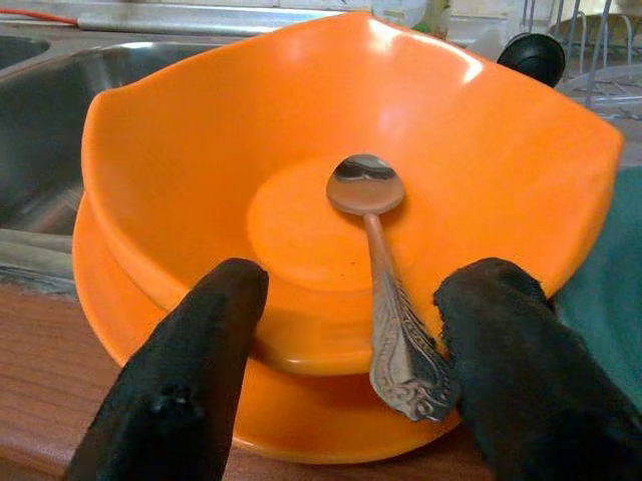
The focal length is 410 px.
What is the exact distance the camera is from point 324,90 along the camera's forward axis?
22.7 centimetres

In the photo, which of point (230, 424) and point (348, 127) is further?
point (348, 127)

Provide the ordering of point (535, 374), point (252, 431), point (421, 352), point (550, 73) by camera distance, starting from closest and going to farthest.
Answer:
point (535, 374) < point (421, 352) < point (252, 431) < point (550, 73)

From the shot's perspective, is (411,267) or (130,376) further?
(411,267)

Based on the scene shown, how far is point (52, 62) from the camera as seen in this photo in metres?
0.485

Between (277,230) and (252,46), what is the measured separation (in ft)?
0.331

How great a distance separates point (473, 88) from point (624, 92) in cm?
18.7

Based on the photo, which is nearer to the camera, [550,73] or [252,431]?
[252,431]

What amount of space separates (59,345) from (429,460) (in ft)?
0.486

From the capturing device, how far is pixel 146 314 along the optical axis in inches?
5.89

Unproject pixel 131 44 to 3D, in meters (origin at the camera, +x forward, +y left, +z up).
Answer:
(0.527, 0.246, 0.252)

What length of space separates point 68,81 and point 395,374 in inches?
22.44

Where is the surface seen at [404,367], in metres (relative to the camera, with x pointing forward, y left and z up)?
(0.087, -0.018, -0.028)

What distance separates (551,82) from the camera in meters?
0.295

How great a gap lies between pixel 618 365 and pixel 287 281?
0.409 feet

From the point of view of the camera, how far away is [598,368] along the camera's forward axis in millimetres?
62

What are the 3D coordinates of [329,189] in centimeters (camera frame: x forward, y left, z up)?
(21.2, -0.5, 2.5)

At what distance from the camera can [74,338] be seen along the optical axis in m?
0.167

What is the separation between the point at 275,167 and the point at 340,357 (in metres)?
0.141

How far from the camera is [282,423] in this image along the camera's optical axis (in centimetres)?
11.7

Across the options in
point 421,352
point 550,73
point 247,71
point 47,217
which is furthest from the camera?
point 47,217

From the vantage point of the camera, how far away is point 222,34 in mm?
538

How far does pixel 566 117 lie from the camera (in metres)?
0.173
